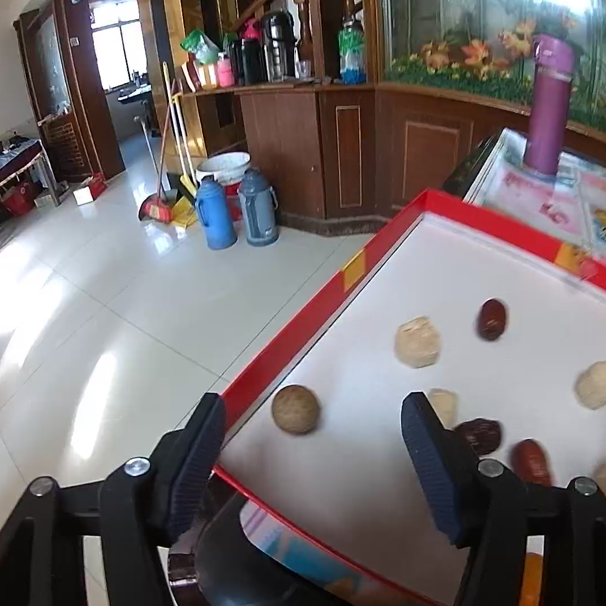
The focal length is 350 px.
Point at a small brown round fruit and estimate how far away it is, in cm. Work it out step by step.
Position in the image: (295, 409)
Endpoints: (271, 409), (319, 409)
Apparent span = 319 - 271 = 48 px
Real span ≈ 2.2 cm
Distance = focal length × real span / apparent span = 350 × 2.2 / 48 = 16.0 cm
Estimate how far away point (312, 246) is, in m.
1.628
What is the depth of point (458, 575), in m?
0.104
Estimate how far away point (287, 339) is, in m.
0.170
